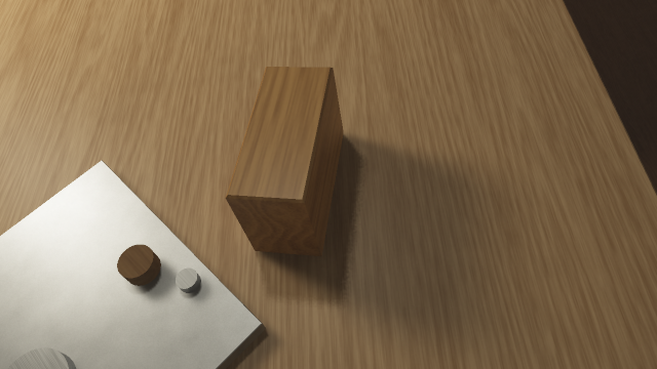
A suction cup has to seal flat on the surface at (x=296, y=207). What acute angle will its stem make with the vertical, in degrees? approximately 89 deg
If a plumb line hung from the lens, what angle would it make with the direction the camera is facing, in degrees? approximately 35 deg
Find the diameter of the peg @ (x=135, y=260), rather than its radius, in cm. approximately 2.4 cm
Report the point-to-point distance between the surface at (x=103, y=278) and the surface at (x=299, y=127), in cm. approximately 16.9 cm
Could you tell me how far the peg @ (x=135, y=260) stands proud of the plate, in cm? approximately 1.3 cm
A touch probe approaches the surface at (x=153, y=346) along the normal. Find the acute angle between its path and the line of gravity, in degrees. approximately 0 deg
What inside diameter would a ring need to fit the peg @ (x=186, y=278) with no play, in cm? approximately 1.4 cm
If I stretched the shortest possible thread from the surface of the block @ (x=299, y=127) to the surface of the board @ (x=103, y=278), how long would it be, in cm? approximately 3.1 cm
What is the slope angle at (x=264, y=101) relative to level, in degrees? approximately 0 deg
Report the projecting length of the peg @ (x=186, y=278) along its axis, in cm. approximately 0.7 cm
